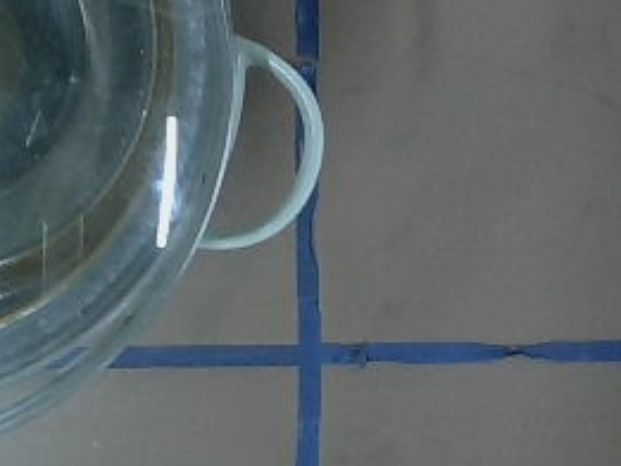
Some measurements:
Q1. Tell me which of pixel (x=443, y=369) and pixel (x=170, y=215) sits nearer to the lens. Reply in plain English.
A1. Pixel (x=170, y=215) sits closer.

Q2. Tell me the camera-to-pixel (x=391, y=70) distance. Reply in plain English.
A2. 489 mm or so.

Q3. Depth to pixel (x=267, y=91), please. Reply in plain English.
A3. The depth is 485 mm.

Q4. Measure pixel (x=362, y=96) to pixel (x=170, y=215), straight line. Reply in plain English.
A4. Around 162 mm, point to point.

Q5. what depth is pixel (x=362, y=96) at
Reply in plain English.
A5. 490 mm from the camera.

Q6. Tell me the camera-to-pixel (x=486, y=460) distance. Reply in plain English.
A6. I'd say 527 mm.

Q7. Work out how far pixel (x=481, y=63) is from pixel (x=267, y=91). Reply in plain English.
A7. It comes to 94 mm.

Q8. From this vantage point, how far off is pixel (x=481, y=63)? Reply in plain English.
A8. Depth: 494 mm.

